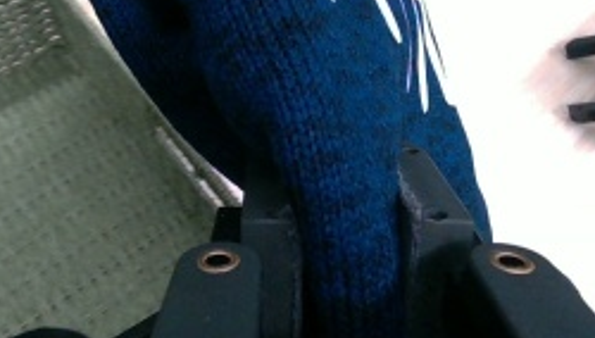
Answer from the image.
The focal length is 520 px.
Pixel (586,222) or pixel (565,48), farther from camera?
pixel (565,48)

what is distance of pixel (546,241) to the camera
46.2 cm

Looking at this photo, what's the depth of pixel (512,267)?
7.4 cm

Under 20 cm from the camera, pixel (408,203)? True or false?
true

How far does pixel (108,272) lie from the point of view of this shot?
37.3 cm

Distance, pixel (512,267) to pixel (108,272)?
34.8 cm

In the actual world, pixel (565,48) is how far from pixel (91,205)?
50.6 cm

